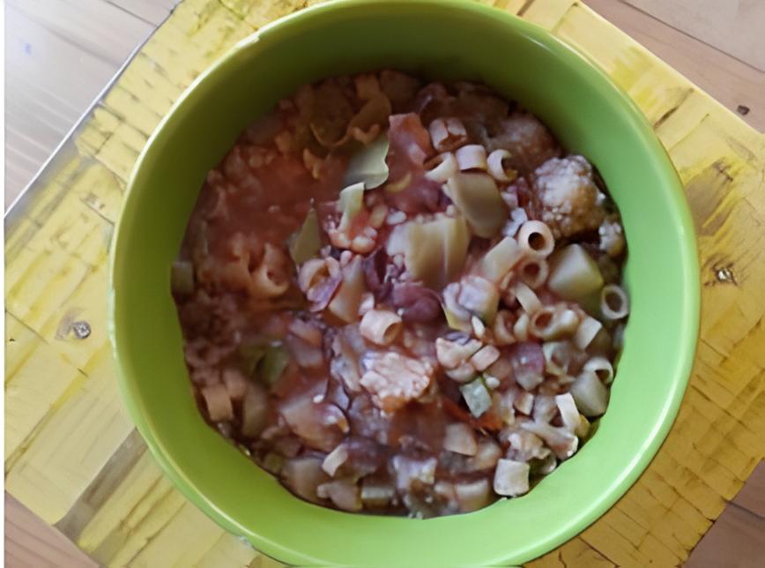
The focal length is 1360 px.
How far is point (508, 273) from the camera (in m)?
0.347
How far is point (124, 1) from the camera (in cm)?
37.1
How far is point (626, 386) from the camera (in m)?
0.343
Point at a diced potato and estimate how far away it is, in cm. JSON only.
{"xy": [436, 250], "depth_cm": 34.7}
